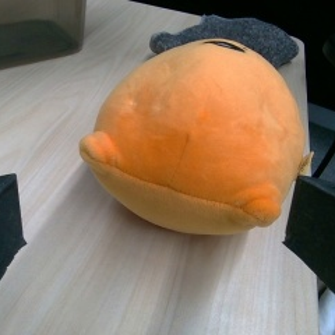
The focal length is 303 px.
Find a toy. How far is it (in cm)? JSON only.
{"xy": [228, 31], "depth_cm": 38.5}
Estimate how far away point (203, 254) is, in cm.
19.7
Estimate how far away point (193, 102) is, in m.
0.151
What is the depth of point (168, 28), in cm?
46.0
